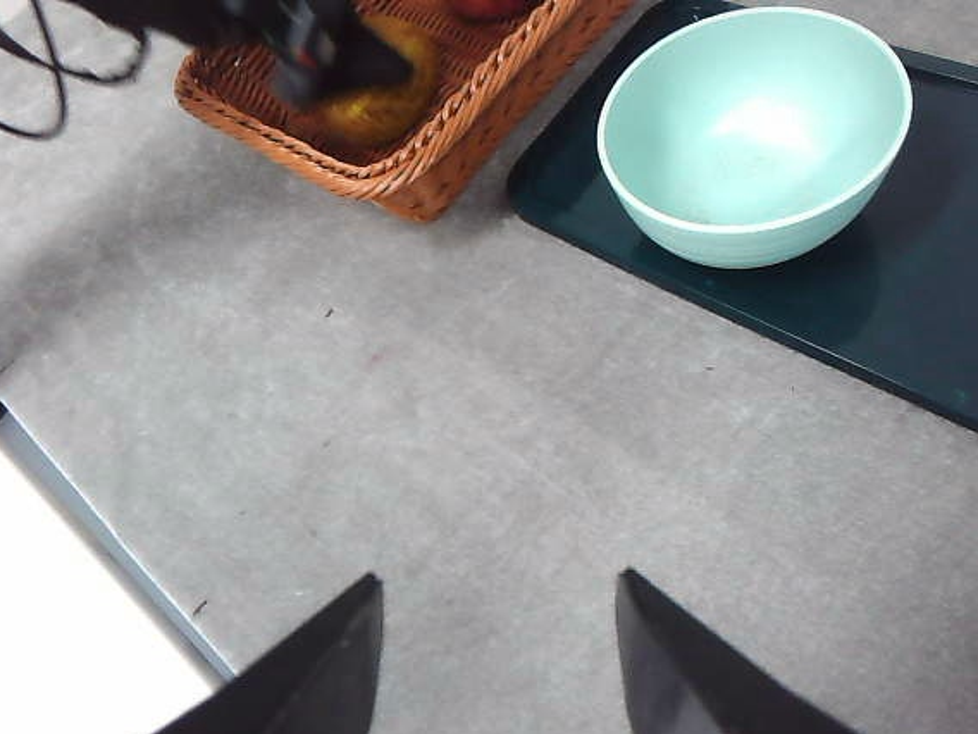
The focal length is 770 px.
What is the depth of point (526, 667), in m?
0.297
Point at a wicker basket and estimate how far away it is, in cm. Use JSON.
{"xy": [500, 68], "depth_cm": 36.3}
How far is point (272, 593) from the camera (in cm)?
34.2
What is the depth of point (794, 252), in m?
0.312
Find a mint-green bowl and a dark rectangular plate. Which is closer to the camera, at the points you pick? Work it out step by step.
Mint-green bowl: at (755, 128), depth ≈ 36.7 cm
Dark rectangular plate: at (913, 300), depth ≈ 31.7 cm
Depths: 31.7 < 36.7
Closer to the camera: dark rectangular plate
